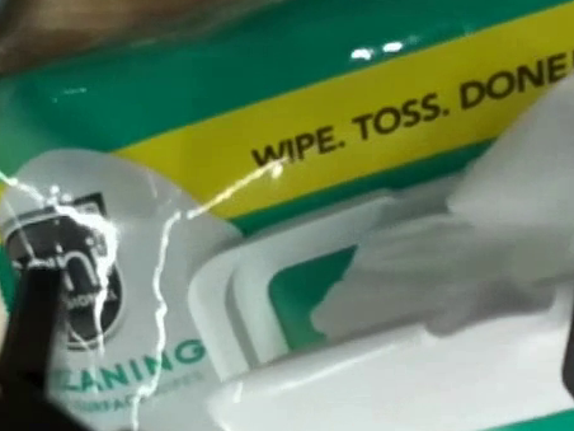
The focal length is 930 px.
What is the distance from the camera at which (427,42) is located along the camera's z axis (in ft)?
0.609

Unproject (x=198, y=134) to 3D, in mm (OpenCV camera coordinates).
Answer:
(-18, -17, 190)

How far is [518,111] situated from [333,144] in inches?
1.41

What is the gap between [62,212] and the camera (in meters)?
0.194

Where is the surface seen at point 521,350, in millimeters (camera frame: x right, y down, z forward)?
(41, 24, 176)

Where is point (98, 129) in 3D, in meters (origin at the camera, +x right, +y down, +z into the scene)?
(-0.039, -0.018, 0.191)

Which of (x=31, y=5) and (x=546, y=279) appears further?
(x=31, y=5)

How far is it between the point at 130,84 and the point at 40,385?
0.086 meters

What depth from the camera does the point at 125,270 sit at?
0.197 metres

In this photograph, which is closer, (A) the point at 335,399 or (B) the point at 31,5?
(A) the point at 335,399

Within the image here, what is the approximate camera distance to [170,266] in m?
0.197

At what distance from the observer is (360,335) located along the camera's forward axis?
18.1cm

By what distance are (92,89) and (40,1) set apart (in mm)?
58

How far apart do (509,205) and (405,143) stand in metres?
0.024

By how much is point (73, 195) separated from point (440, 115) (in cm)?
7.6

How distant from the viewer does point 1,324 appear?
270mm

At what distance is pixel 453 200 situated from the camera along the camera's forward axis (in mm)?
186

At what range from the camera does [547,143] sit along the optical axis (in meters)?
0.181

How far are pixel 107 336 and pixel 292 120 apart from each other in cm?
6.3

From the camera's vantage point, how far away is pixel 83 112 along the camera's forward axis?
19.2 cm
